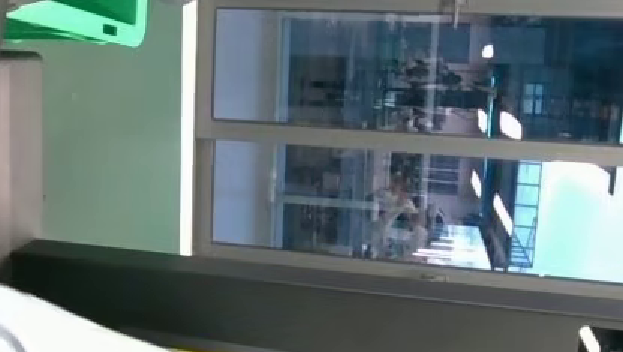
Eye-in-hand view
**Question:** is the spot at pixel 432,99 further away than 5.1 m from cam
Return a boolean.
**Answer:** False

**Question:** I want the one farther from the camera, the spot at pixel 259,45 or the spot at pixel 423,339. Reply in plain English.
**Answer:** The spot at pixel 259,45.

**Question:** Tell me the distance between the camera and the spot at pixel 520,83. Reply in plain English.
**Answer:** 2.45 m.

**Question:** how far is it the spot at pixel 515,189 to the spot at pixel 520,83
Reply in plain English.
**Answer:** Approximately 0.40 m.

**Question:** At what distance from the camera does the spot at pixel 231,48 appear? Reply in plain English.
**Answer:** That's 2.74 m.

**Question:** What is the distance between the camera and the spot at pixel 515,189? Reply in plain English.
**Answer:** It's roughly 2.51 m from the lens.

**Question:** How far away does the spot at pixel 304,255 sit from the point where this was shot? Reply in plain English.
**Answer:** I'd say 2.78 m.

